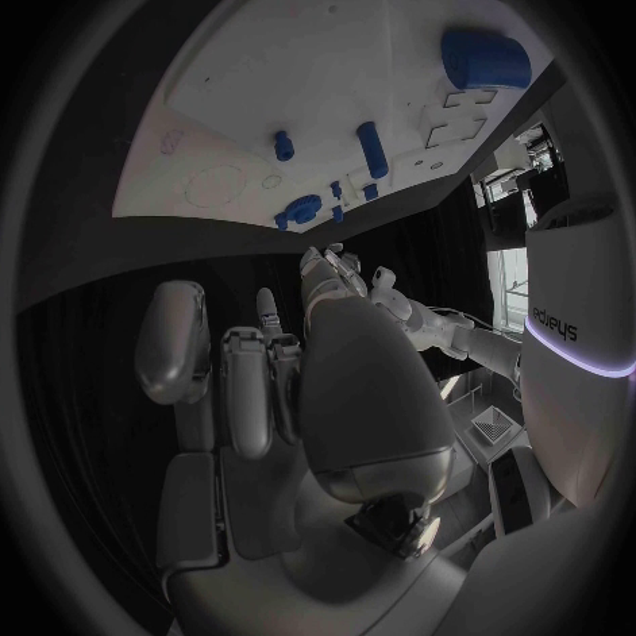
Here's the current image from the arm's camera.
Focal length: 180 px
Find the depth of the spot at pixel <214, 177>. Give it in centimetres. about 12.9 centimeters
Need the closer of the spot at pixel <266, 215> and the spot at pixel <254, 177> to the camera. the spot at pixel <254, 177>
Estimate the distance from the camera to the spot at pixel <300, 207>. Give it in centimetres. about 25.0 centimeters
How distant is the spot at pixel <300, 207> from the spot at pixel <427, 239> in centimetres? about 133.4 centimeters
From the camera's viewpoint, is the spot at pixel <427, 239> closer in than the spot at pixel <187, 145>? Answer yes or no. no
